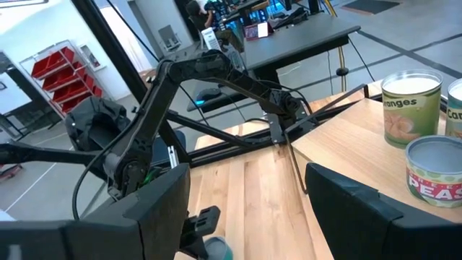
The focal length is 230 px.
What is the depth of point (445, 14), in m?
3.136
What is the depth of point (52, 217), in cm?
244.8
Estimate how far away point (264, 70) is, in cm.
102.0
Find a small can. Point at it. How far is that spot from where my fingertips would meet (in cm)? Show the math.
Where the fingertips would meet: at (250, 171), depth ≈ 10.9 cm
Small can: at (455, 89), depth ≈ 28.3 cm
Ahead = object depth - fingertip depth = 28.3 - 10.9 = 17.4 cm
Right of the fingertips ≈ 26.8 cm
Down from the fingertips ≈ -7.0 cm
Distance = sqrt(ahead^2 + right^2 + down^2) = sqrt(17.4^2 + 26.8^2 + (-7.0)^2) = 32.7 cm
